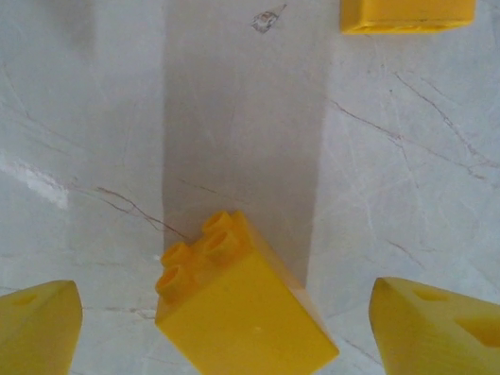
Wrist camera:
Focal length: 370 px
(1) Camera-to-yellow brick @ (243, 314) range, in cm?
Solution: 9.3
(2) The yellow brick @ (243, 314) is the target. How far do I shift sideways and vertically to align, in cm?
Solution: 0.5 to the right, then 0.3 down
